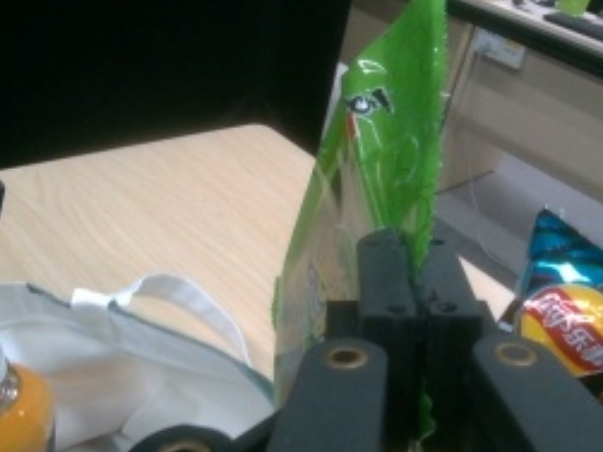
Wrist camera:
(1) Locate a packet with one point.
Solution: (385, 152)
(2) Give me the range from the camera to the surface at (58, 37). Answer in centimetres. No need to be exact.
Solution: 128 cm.
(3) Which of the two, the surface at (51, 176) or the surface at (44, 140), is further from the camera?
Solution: The surface at (44, 140).
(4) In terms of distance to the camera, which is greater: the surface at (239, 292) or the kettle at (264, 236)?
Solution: This image doesn't seem to have a kettle in it.
